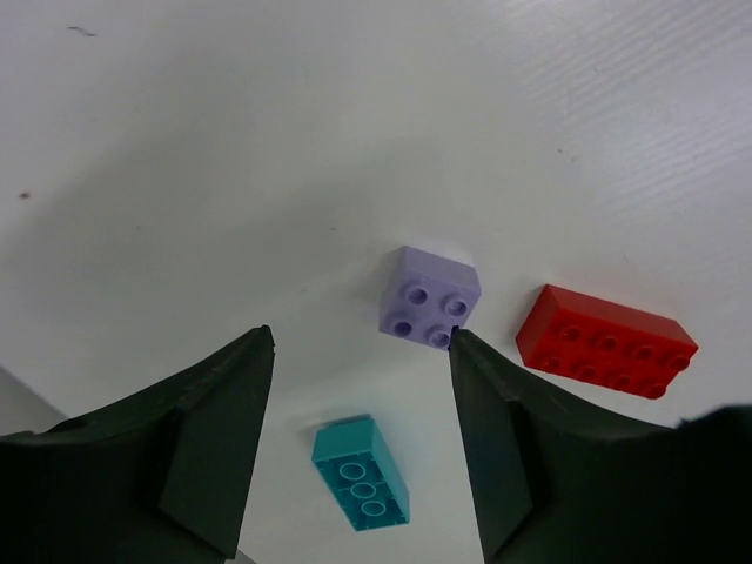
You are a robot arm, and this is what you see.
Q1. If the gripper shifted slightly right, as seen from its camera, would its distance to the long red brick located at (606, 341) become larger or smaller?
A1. smaller

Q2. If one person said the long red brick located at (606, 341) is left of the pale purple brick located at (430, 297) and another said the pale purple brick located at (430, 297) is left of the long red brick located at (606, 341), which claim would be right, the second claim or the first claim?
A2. the second claim

